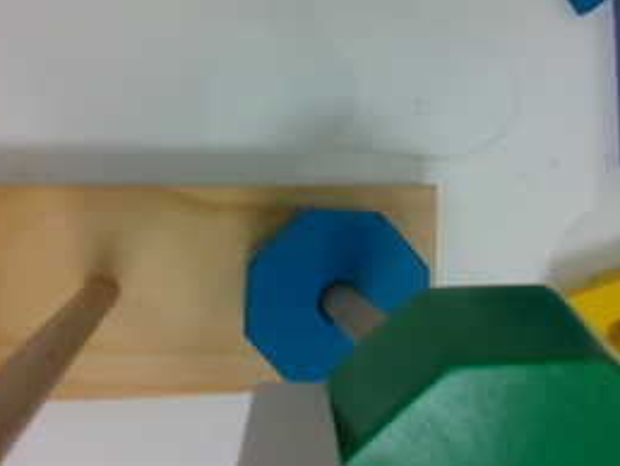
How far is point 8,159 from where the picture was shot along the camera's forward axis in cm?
31.3

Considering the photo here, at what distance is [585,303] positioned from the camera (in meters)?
0.334

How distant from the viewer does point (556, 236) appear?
1.130ft

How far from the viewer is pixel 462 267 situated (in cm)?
34.1

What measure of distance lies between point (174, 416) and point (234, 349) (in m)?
0.045

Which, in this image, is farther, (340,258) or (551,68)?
(551,68)

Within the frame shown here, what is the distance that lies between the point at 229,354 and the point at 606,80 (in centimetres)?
21.1

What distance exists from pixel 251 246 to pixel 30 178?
0.098 m

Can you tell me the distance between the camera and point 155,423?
333mm

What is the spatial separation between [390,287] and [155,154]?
116 millimetres

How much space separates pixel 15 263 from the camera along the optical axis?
30.5cm

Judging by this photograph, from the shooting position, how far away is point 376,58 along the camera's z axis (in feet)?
1.068

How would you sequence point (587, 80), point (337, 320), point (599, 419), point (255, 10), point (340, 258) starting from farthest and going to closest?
point (587, 80)
point (255, 10)
point (340, 258)
point (337, 320)
point (599, 419)

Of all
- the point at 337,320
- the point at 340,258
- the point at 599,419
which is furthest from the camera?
the point at 340,258

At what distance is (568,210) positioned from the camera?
13.53 inches

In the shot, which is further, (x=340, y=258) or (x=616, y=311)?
(x=616, y=311)

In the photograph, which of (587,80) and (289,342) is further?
(587,80)

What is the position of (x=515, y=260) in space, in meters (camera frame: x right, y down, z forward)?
(0.096, 0.013, 0.344)

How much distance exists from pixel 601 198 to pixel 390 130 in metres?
0.105

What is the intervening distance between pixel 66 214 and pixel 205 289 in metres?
0.065

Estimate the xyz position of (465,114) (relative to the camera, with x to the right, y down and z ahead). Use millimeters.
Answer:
(70, -54, 333)

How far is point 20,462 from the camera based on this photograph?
32.9cm

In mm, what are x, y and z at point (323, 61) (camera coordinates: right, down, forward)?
(6, -76, 323)
